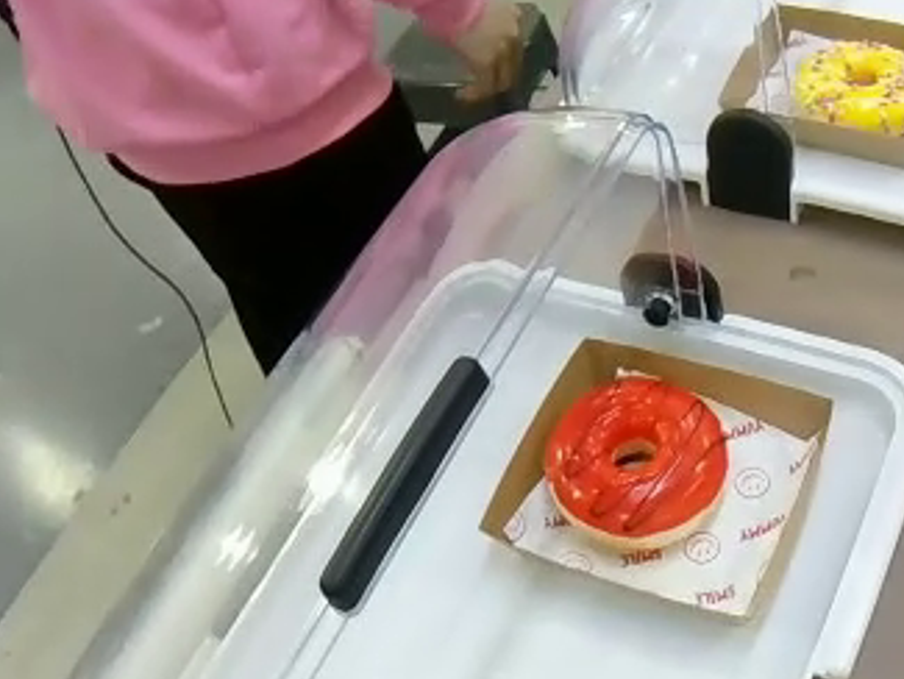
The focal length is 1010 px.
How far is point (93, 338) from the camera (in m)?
2.105
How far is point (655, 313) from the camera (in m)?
0.525
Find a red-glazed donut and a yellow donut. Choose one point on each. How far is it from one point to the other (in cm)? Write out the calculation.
Red-glazed donut: pixel (638, 454), depth: about 52.6 cm
Yellow donut: pixel (866, 87), depth: about 60.8 cm
Gap in the image plane: about 29.9 cm
Depth gap = 60.8 - 52.6 = 8.2 cm
Straight-line distance = sqrt(gap in the image plane^2 + depth gap^2) = sqrt(29.9^2 + 8.2^2) = 31.0 cm
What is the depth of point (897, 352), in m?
0.539
